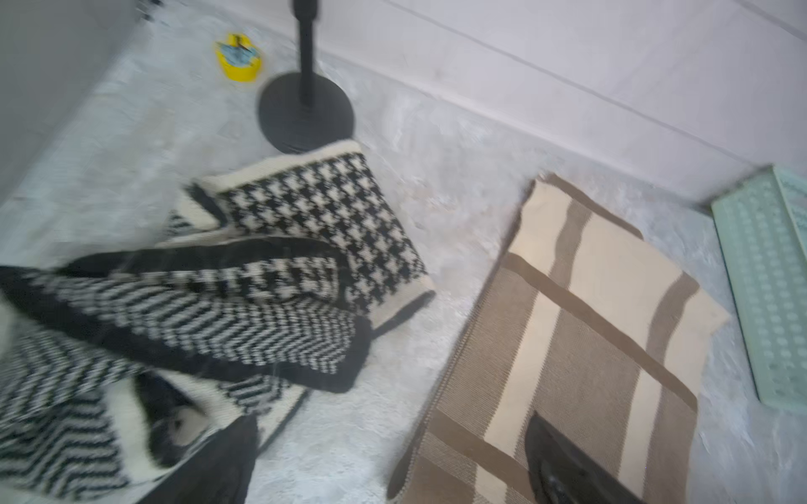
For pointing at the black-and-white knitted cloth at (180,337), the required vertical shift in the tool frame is down.
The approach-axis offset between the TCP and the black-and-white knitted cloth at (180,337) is 80 mm.
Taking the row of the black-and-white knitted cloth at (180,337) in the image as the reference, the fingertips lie below it.
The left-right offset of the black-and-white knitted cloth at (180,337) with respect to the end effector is 138 mm to the left.
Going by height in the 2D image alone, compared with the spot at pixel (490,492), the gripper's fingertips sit higher.
